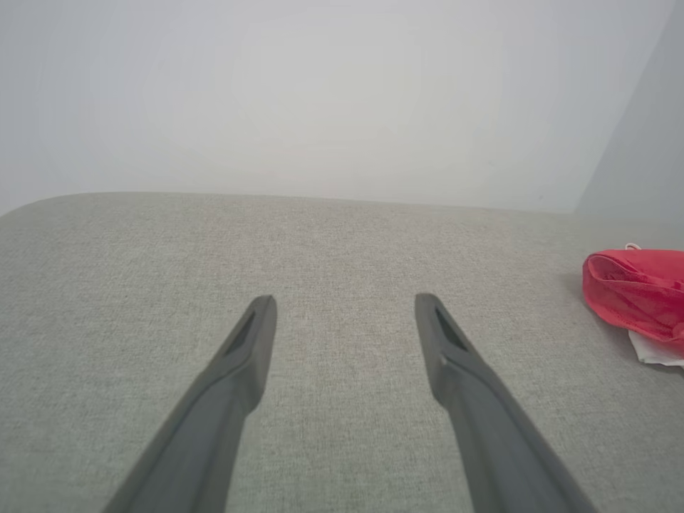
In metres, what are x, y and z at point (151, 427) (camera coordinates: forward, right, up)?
(0.197, -0.106, -0.095)

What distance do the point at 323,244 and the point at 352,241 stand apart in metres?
0.03

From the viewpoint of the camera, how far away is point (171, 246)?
34.2 cm

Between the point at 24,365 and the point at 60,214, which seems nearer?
the point at 24,365

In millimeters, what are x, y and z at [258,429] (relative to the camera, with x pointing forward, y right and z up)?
(202, -47, -98)

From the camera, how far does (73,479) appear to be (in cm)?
17.3

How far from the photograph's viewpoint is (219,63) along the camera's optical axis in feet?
1.80

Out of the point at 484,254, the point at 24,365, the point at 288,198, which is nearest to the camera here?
the point at 24,365

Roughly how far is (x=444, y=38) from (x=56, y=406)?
66.7 cm

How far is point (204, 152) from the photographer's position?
24.50 inches

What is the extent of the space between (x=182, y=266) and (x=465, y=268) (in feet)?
0.86

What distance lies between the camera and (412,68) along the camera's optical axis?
58.4 centimetres

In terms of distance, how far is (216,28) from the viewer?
1.713 ft

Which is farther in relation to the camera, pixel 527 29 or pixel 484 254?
pixel 527 29

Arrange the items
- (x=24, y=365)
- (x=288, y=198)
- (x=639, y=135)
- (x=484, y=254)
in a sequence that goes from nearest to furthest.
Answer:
(x=24, y=365), (x=484, y=254), (x=288, y=198), (x=639, y=135)

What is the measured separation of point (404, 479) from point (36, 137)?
2.443 ft

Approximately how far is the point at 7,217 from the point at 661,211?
4.101 ft

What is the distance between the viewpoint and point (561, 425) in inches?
8.61

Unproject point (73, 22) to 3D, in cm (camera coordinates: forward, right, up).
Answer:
(49.6, -39.7, 34.5)

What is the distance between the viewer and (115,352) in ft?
0.77

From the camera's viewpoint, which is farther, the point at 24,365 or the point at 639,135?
the point at 639,135

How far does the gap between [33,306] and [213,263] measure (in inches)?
5.29

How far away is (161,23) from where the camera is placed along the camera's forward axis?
1.673 feet
